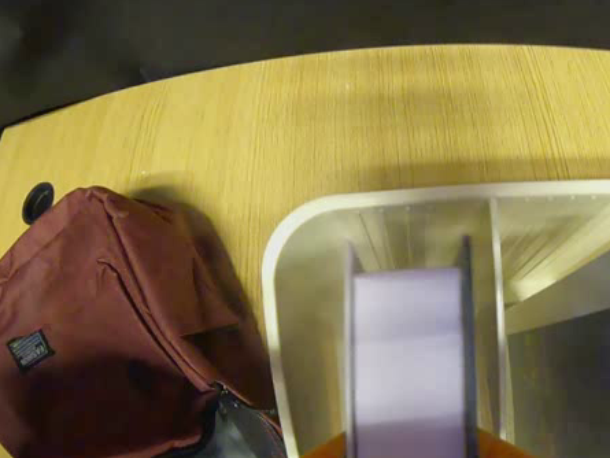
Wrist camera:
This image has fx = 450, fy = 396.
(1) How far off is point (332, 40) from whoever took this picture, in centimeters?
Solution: It's roughly 38.7 cm from the lens.
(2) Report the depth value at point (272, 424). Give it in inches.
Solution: Roughly 10.5 in.
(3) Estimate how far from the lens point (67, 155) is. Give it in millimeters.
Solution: It's roughly 471 mm from the lens.
